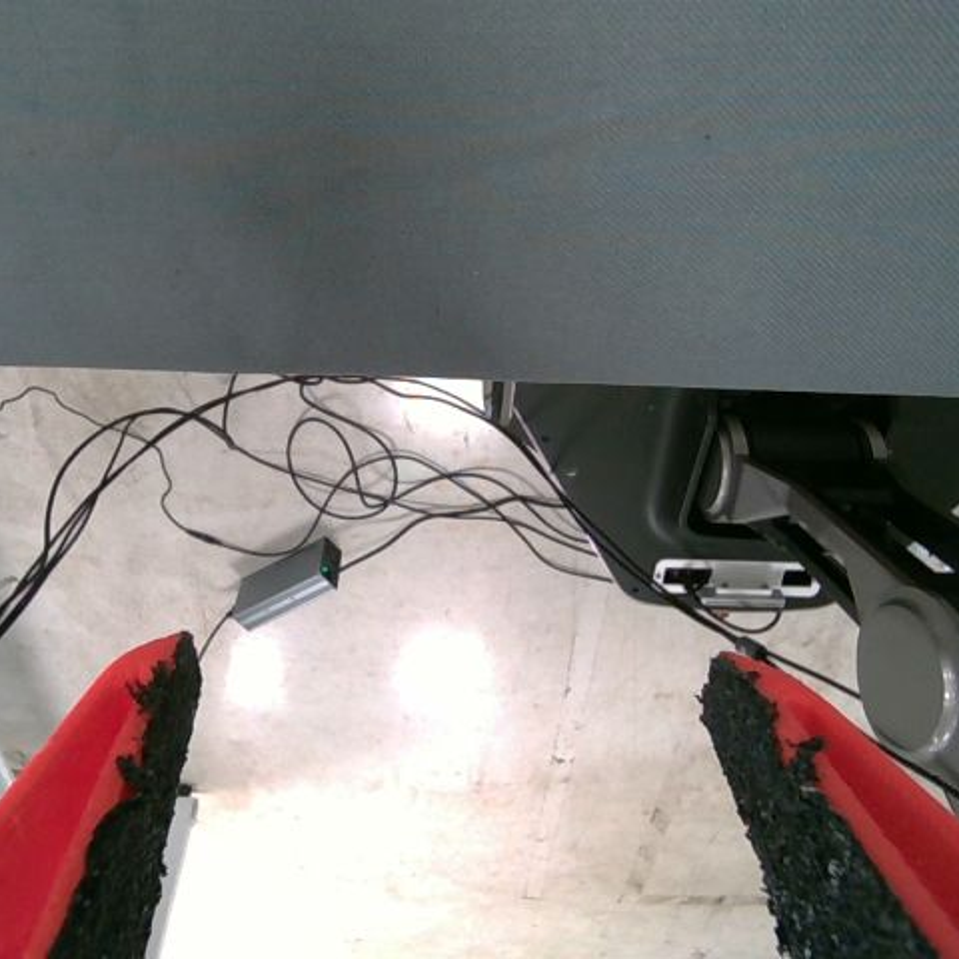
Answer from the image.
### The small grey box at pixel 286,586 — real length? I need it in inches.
about 9.3 inches

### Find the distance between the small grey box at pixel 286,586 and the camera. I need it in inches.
about 54.1 inches

